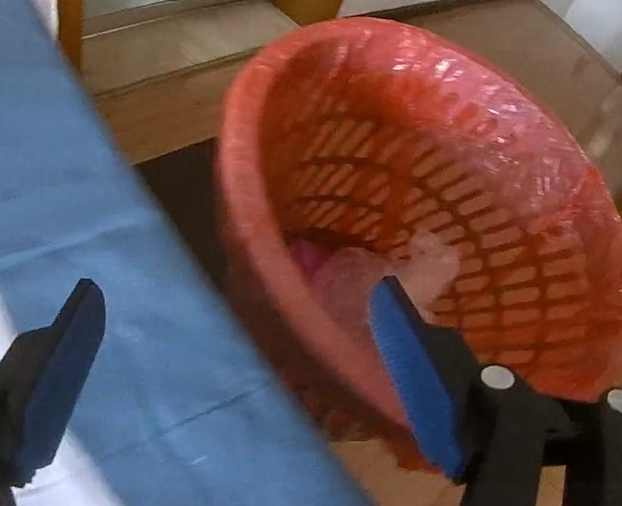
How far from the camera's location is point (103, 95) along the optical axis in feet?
3.670

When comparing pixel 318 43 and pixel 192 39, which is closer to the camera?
pixel 318 43

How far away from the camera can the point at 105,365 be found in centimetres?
12.3

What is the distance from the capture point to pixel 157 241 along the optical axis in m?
0.150

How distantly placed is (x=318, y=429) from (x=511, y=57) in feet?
8.401

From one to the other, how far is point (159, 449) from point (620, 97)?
366.7cm

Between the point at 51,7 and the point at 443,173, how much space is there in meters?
0.856

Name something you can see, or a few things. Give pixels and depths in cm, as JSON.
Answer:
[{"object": "basket", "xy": [432, 192], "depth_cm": 40.6}]

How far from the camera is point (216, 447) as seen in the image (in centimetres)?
12.5

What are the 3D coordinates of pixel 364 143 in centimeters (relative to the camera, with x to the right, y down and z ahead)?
(4.5, -8.8, 37.4)

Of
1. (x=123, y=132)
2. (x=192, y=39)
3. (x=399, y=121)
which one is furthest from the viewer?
(x=192, y=39)

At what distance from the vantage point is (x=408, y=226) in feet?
1.440

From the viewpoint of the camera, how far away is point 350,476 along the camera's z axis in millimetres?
134

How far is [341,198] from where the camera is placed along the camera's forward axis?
1.404 ft

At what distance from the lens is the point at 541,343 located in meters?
0.303

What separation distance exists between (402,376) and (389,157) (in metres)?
0.309

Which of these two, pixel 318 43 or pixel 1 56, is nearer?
pixel 1 56

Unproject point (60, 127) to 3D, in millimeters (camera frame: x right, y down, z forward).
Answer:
(-96, -46, 156)
